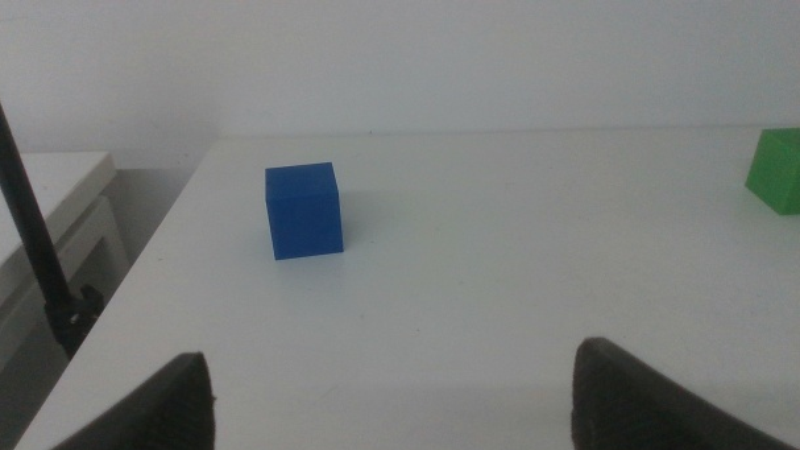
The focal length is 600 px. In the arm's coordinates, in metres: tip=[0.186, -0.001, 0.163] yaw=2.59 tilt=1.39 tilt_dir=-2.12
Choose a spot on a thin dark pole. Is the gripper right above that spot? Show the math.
Thin dark pole: at (16, 198)
Going straight down, the gripper lands: below the picture
Error right in the picture: about -0.272 m
Error up in the picture: about 0.310 m
Picture right, in the arm's axes = (cos(yaw), sin(yaw)) = (cos(2.59), sin(2.59)) = (-0.852, 0.524)
Picture up, in the arm's axes = (-sin(yaw), cos(yaw)) = (-0.524, -0.852)
Move = error right * picture right + error up * picture up = -0.272 * (-0.852, 0.524) + 0.310 * (-0.524, -0.852) = (0.069, -0.407) m
Target = tip + move = (0.186, -0.001) + (0.069, -0.407) = (0.255, -0.408) m
Distance to move = sqrt(0.069^2 + (-0.407)^2) = 0.413 m
Lined up (within 0.02 m)? 0.413 >= 0.02, so no
